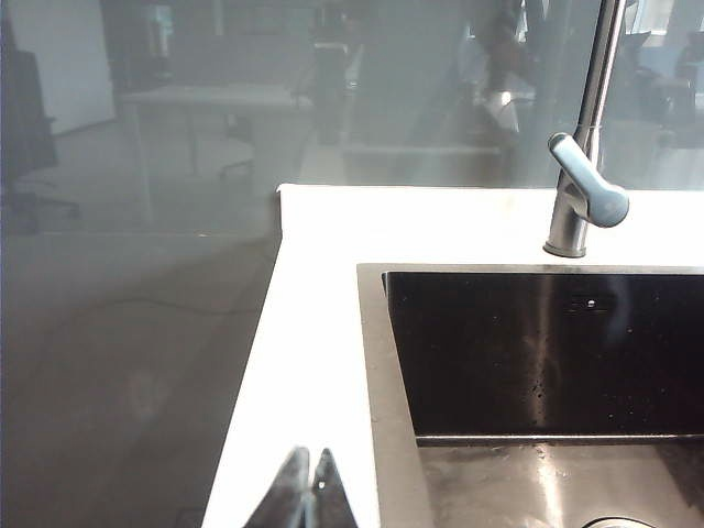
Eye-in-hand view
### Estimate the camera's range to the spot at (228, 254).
25.3 inches.

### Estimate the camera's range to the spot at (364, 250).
22.5 inches.

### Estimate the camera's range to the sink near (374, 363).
13.5 inches.

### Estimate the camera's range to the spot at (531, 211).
24.4 inches.

